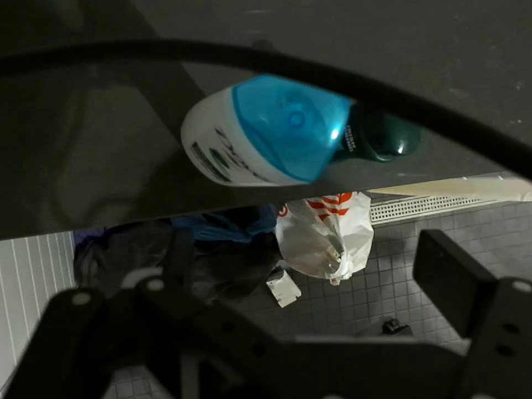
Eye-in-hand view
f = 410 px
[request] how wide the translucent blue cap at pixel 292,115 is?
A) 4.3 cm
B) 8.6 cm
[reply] A
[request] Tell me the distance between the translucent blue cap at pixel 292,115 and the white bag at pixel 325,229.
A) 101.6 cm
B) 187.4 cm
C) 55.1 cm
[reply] A
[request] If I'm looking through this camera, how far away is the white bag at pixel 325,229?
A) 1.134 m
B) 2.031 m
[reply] A
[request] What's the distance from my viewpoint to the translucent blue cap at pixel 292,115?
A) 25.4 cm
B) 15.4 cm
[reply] B
